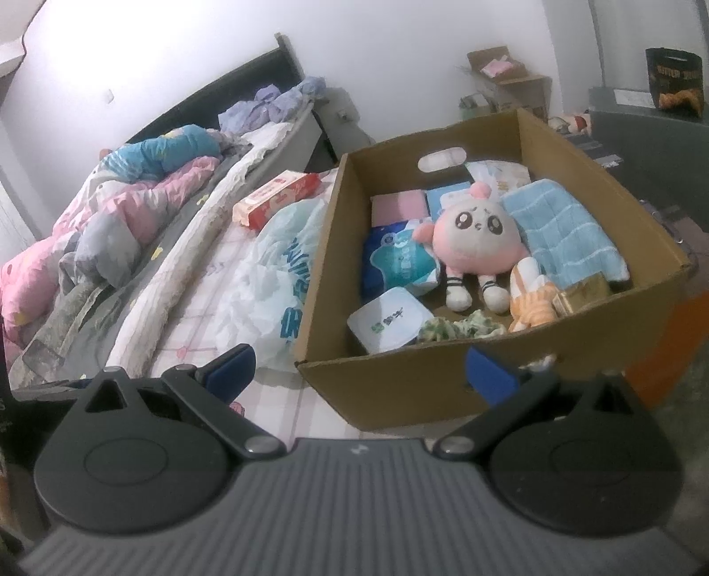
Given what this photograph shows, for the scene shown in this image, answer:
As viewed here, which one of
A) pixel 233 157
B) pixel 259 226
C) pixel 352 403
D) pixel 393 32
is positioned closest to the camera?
pixel 352 403

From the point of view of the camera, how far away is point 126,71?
1732mm

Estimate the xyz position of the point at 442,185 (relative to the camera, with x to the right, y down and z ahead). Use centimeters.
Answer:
(13.4, -14.3, 52.1)

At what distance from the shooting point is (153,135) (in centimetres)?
202.0

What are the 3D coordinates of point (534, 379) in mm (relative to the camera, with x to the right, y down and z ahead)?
(49, 30, 80)

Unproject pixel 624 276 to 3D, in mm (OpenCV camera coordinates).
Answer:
(230, 3, 222)

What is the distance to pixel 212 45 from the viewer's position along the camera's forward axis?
5.530ft

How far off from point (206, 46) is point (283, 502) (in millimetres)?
2497

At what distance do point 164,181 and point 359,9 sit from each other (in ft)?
4.928

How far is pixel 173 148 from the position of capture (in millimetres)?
1142

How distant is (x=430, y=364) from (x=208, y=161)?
4.321ft

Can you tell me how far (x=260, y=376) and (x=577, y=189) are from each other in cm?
43.7

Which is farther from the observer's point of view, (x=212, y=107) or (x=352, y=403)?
(x=212, y=107)

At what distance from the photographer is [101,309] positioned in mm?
654

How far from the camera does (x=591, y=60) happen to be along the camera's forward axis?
3.572 ft

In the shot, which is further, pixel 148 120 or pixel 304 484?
pixel 148 120

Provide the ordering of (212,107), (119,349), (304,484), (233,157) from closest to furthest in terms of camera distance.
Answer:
(304,484) → (119,349) → (233,157) → (212,107)

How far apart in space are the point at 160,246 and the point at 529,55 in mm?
1957

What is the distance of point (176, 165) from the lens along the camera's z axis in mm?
1180

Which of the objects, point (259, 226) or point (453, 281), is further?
point (259, 226)

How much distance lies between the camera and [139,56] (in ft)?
5.477

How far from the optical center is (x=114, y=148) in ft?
7.119

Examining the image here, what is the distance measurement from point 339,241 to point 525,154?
1.107ft
